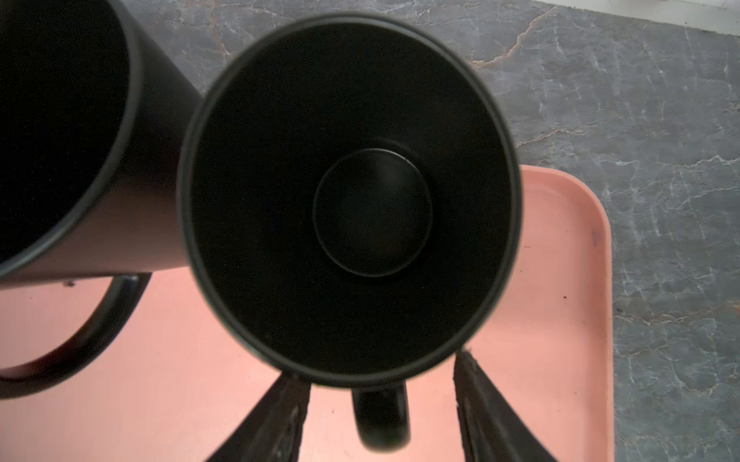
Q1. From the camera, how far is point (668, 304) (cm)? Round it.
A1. About 15 centimeters.

